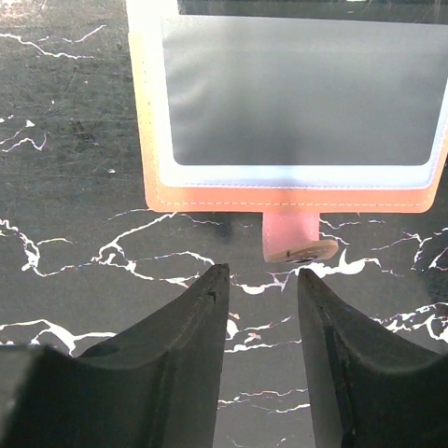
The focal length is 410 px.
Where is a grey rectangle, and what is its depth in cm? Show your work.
Position in the image: (298, 91)
Edges: (168, 90), (444, 92)
Apparent size = sqrt((444 - 168)^2 + (92 - 90)^2) = 276 px
True size: about 8.7 cm
Distance from the camera = focal length * true size / apparent size = 410 * 8.7 / 276 = 12.9 cm
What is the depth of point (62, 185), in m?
0.145
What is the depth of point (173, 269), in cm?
16.5
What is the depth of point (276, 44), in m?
0.117
